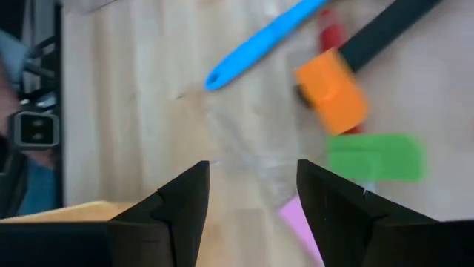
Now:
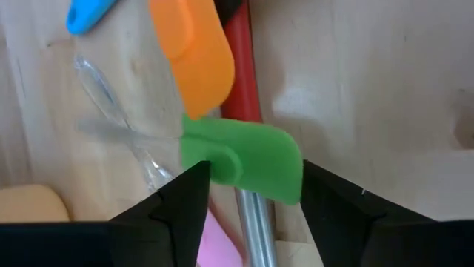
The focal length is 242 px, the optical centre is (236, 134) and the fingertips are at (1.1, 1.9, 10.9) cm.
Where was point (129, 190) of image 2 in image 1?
[244, 202]
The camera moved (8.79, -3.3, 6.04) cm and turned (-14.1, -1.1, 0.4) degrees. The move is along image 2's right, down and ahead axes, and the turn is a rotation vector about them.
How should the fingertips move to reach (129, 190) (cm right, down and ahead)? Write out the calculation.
Match in image 1: (244, 202)
Lens distortion: small
Corrected for the turn = (244, 202) rotated by (14.1, 1.1, -0.4) degrees = (249, 141)
Shift in x = 249 - 129 = 120 px
Pixels from centre = 249 - 236 = 13 px
Depth = (focal length · move right - pixels from centre · move ahead) / shift = (242 · 8.79 - 13 · 6.04) / 120 = (2127.18 - 78.52) / 120 = 2048.66 / 120 = 17.1 cm
Right of the camera = (x - centre x) · depth / focal length = (129 - 236) · 17.1 / 242 = -7.6 cm
Down from the camera = (y - centre y) · depth / focal length = (190 - 134) · 17.1 / 242 = 4.0 cm
Offset = (right, down, depth) - fingertips = (-7.6, 4.0, 17.1) - (1.1, 1.9, 10.9) = (-8.7, 2.1, 6.2) cm
Between the fingers? no
